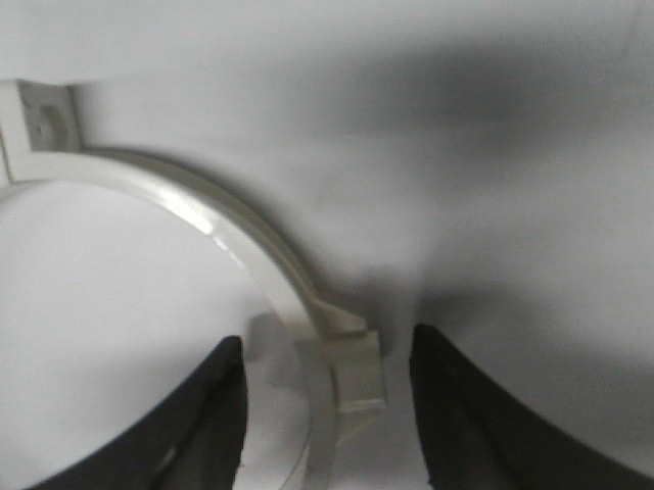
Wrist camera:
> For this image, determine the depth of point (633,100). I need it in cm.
Depth: 11.7 cm.
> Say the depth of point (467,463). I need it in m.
Depth: 0.078 m.
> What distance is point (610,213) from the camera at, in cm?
It's roughly 12.1 cm from the lens.
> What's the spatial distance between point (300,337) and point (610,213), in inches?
roughly 3.1 in
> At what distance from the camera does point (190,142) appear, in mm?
The camera is 123 mm from point (190,142).
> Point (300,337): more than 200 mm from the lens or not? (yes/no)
no
